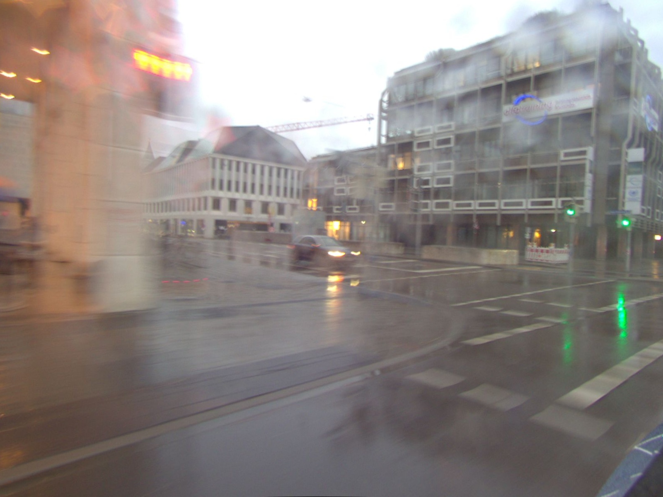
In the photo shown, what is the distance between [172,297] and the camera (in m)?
8.83

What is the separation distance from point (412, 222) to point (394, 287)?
3952 centimetres

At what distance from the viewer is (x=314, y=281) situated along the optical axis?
12718 mm

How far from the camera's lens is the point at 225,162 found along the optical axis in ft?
221

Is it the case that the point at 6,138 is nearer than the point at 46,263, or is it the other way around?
the point at 46,263

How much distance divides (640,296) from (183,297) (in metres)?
12.0

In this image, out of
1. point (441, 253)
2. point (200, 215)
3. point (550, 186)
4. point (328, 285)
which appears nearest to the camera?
point (328, 285)

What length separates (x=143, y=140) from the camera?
287 inches

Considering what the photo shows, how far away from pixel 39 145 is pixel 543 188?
40529 mm

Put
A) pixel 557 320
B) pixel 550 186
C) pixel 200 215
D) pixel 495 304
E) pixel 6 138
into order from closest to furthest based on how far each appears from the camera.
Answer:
pixel 557 320 → pixel 495 304 → pixel 550 186 → pixel 6 138 → pixel 200 215

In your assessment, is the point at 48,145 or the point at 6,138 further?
the point at 6,138

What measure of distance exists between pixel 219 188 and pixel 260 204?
25.9 ft

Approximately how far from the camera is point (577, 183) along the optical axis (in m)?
43.3

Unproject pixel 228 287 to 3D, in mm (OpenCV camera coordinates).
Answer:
(-2693, 984, 10711)

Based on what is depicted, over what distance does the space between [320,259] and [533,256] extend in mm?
18611

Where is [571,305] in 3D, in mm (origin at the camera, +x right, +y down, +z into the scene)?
(5715, 1300, 10042)

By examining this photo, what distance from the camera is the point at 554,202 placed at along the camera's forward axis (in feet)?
123

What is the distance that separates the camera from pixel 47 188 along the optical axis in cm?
1884

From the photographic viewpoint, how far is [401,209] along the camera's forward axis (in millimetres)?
49466

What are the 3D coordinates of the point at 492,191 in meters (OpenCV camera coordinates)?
(16.83, -5.75, 43.61)

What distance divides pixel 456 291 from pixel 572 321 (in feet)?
12.8

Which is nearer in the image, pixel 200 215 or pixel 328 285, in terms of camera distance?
pixel 328 285

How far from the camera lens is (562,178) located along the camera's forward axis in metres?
36.1
